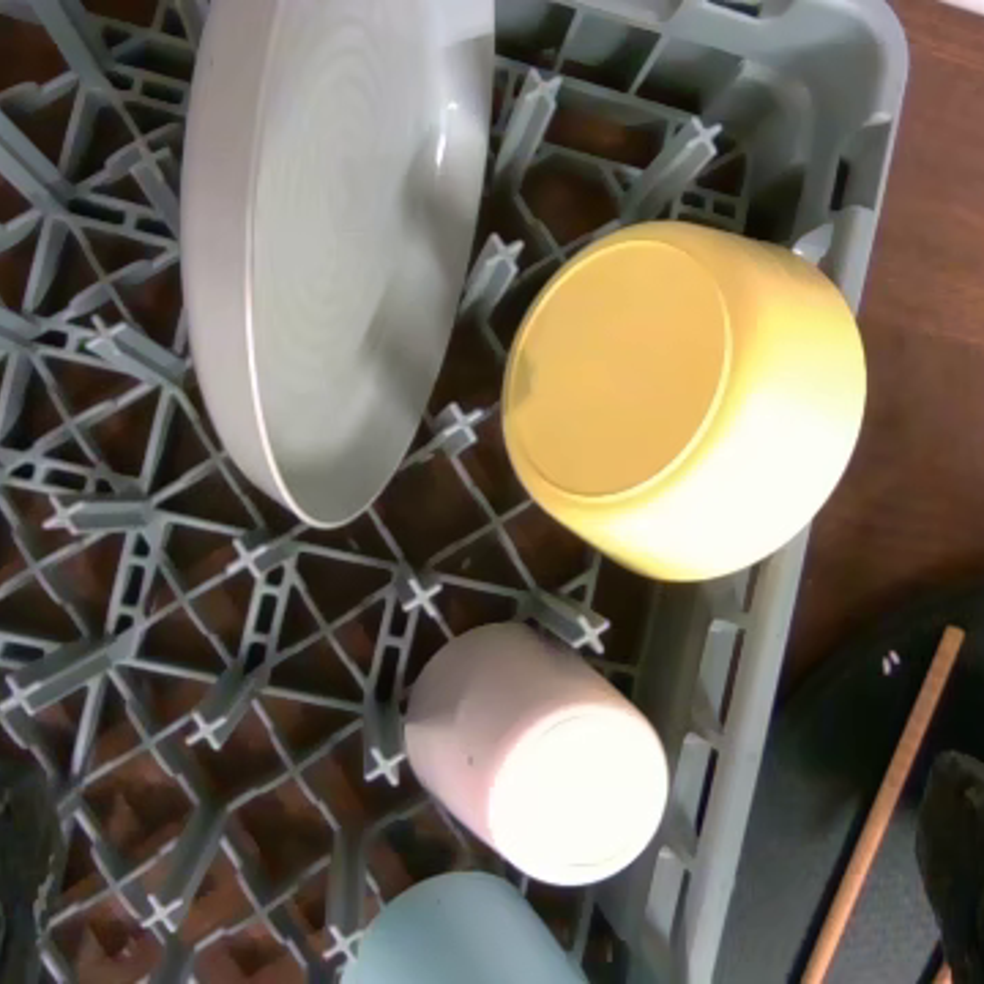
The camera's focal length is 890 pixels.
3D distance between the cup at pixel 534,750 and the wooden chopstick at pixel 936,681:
8.7 in
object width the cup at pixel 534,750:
2.3 in
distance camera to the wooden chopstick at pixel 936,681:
15.1 in
